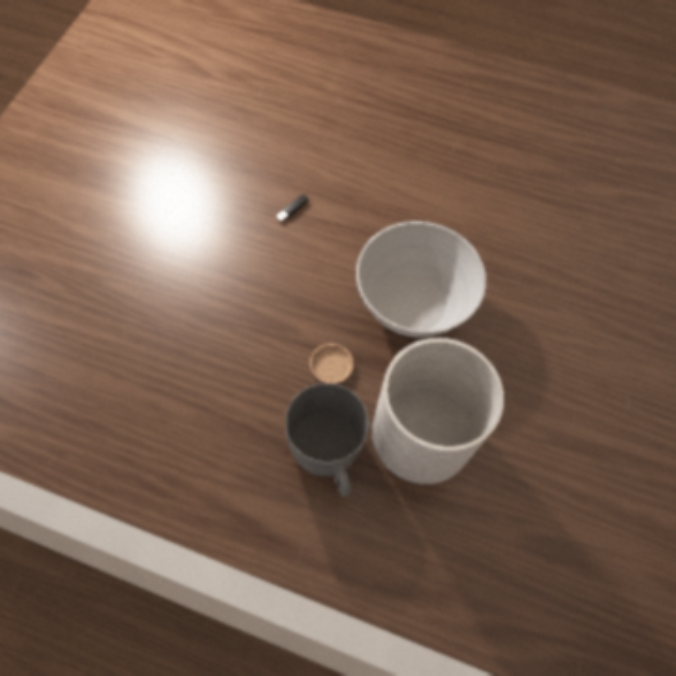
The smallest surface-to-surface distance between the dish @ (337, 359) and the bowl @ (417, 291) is 5.5 cm.
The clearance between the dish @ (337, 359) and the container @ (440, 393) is 5.3 cm.
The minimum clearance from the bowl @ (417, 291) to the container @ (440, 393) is 4.1 cm.
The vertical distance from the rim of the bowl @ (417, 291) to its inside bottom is 7.2 cm.
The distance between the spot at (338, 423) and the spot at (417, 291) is 21.7 cm.
